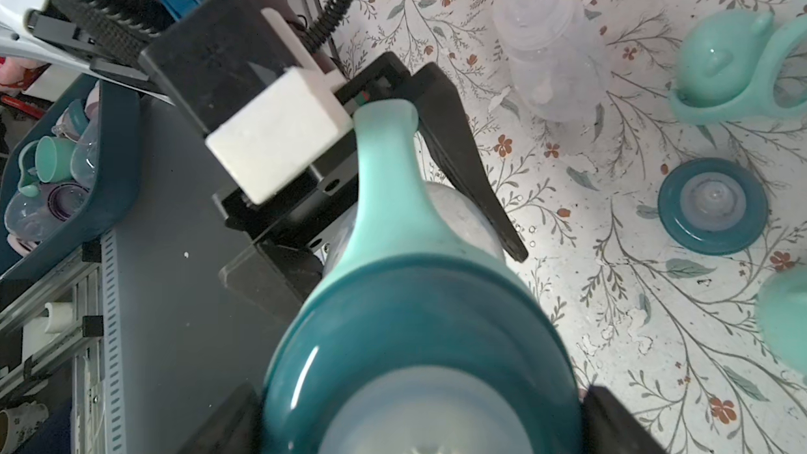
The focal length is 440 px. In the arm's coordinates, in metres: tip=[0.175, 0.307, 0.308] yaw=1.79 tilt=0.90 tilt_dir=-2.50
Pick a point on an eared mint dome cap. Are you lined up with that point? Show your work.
Eared mint dome cap: pixel (729, 59)
Going straight down, the gripper lands at: (423, 414)
Offset right in the image: about 0.115 m
Offset up in the image: about 0.184 m
Image right, in the arm's axes = (cos(yaw), sin(yaw)) = (cos(1.79), sin(1.79)) = (-0.217, 0.976)
Image up, in the arm's axes = (-sin(yaw), cos(yaw)) = (-0.976, -0.217)
Move = offset right * image right + offset up * image up = 0.115 * (-0.217, 0.976) + 0.184 * (-0.976, -0.217) = (-0.205, 0.072) m
Target = tip + move = (0.175, 0.307) + (-0.205, 0.072) = (-0.030, 0.379) m
Length of the move = sqrt((-0.205)^2 + 0.072^2) = 0.217 m
Lined up (within 0.02 m)? 0.217 >= 0.02, so no
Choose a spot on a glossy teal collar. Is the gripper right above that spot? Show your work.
Glossy teal collar: pixel (409, 317)
Going straight down, the gripper lands at: (423, 414)
Offset right in the image: about 0.009 m (measured parallel to the ground, though from here the point appears left of the landing spot)
Offset up in the image: about 0.018 m
Image right, in the arm's axes = (cos(yaw), sin(yaw)) = (cos(1.79), sin(1.79)) = (-0.217, 0.976)
Image up, in the arm's axes = (-sin(yaw), cos(yaw)) = (-0.976, -0.217)
Move = offset right * image right + offset up * image up = 0.009 * (-0.217, 0.976) + 0.018 * (-0.976, -0.217) = (-0.020, 0.005) m
Target = tip + move = (0.175, 0.307) + (-0.020, 0.005) = (0.155, 0.312) m
Length of the move = sqrt((-0.020)^2 + 0.005^2) = 0.021 m
Lined up (within 0.02 m)? 0.021 >= 0.02, so no
